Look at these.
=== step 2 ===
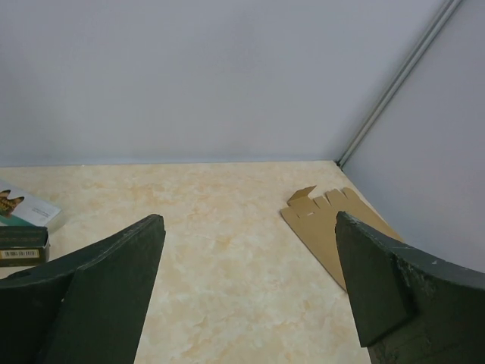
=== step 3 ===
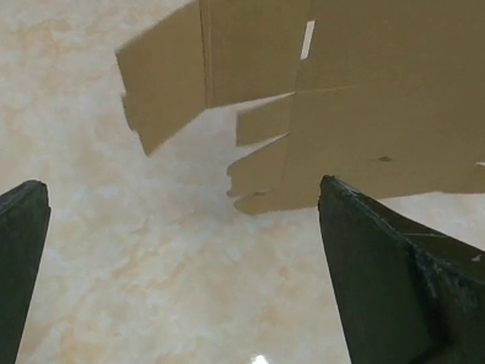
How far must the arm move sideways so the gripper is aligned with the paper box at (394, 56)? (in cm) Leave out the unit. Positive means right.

+12.0

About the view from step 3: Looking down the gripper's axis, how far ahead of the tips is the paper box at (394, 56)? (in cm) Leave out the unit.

12.4

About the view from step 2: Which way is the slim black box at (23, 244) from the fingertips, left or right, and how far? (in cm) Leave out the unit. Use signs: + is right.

-33.1

